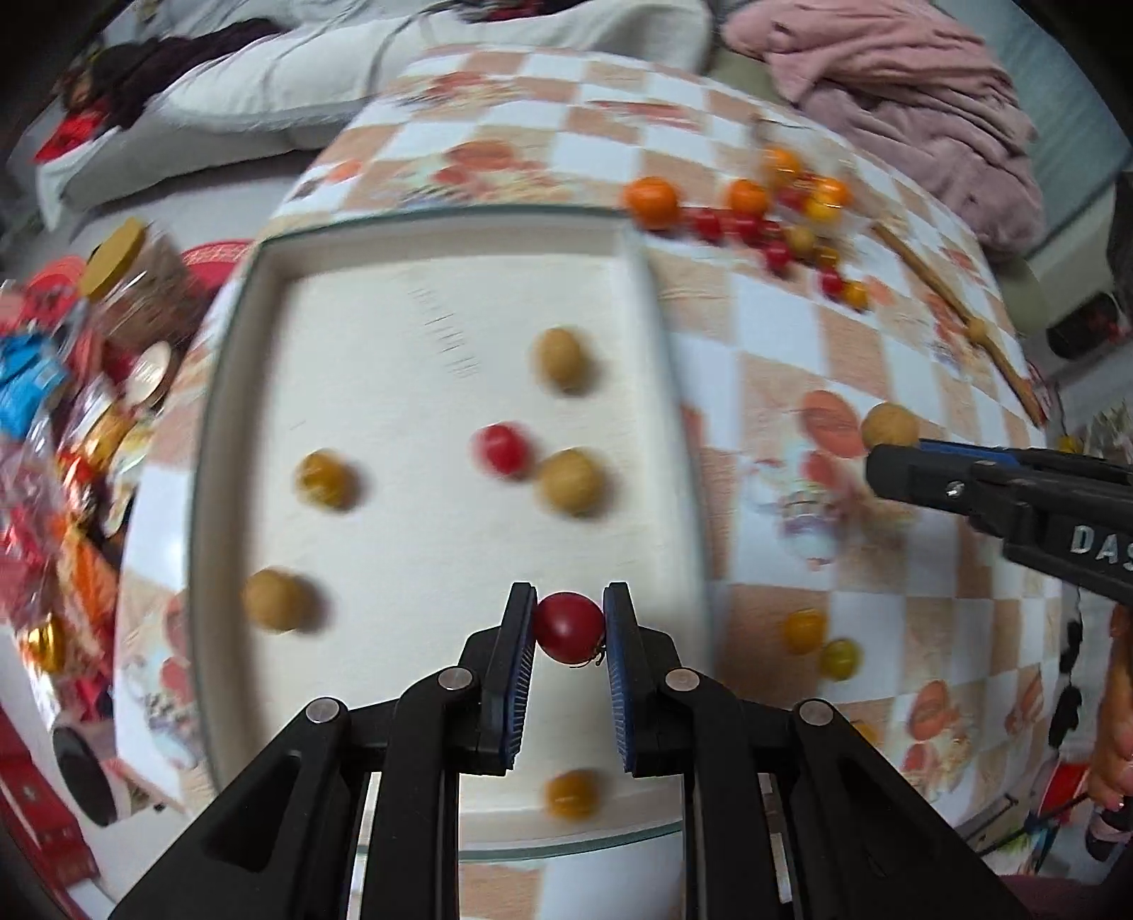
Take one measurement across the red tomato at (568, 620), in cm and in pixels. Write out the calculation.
Actual size ≈ 2.0 cm
Endpoints: (568, 591), (568, 664)
Size in the image = 664 − 591 = 73 px
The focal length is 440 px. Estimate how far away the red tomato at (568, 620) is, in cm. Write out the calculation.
Distance from the camera = focal length × actual size / size in the image = 440 × 2.0 / 73 = 12.1 cm
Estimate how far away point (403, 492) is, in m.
0.176
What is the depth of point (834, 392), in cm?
22.8
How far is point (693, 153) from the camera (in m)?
0.278
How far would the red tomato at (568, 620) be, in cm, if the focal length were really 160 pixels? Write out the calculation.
Distance from the camera = focal length × actual size / size in the image = 160 × 2.0 / 73 = 4.4 cm
